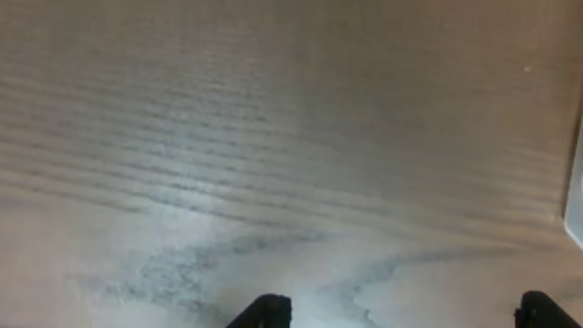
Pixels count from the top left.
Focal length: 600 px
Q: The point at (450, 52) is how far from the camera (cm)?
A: 28
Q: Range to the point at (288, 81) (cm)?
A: 29
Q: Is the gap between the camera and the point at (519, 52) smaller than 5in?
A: no
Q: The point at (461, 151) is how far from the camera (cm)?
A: 30
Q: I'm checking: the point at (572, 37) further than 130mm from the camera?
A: yes
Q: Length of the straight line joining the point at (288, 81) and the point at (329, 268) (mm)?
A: 100
